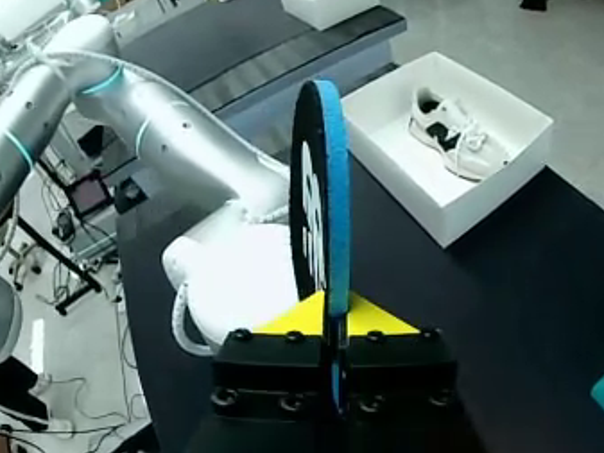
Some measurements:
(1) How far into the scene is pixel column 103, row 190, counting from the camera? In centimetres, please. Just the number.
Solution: 182.0
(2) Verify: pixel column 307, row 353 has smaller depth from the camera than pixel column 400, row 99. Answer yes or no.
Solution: Yes.
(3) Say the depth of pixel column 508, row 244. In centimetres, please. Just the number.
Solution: 63.9
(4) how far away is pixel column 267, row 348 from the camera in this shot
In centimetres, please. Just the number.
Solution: 8.9
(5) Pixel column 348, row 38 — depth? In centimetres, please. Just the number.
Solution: 125.6
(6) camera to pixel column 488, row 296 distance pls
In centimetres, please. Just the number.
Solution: 60.3
